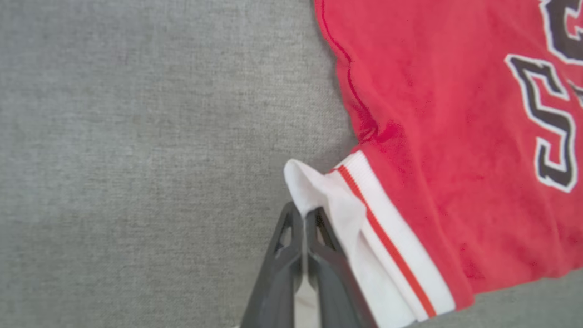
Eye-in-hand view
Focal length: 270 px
Prompt: Tell me the distance from the viewpoint to the surface at [145, 293]. Use inches. Number only.
Response: 4.6

Prompt: Next, the distance between the surface at [231, 59] and the surface at [318, 66]. Use inches. Number only.
Response: 1.6

Prompt: What's the z-distance of the surface at [124, 280] from the camera (inches)? Number only.
Response: 4.6

Prompt: Estimate the distance between the camera and the surface at [484, 29]. Use inches. Number only.
Response: 5.3

Prompt: depth from camera for the surface at [318, 66]
Use inches. Number only.
Response: 5.2

Prompt: Using depth, how far is the surface at [145, 293] from the surface at [484, 29] (inches)? Number only.
Response: 8.1

Prompt: How much distance lies between the surface at [124, 280] and the surface at [93, 70], point to point (inches)? Number only.
Response: 3.6

Prompt: What's the depth to the surface at [546, 292] (inches)? Number only.
Response: 5.6

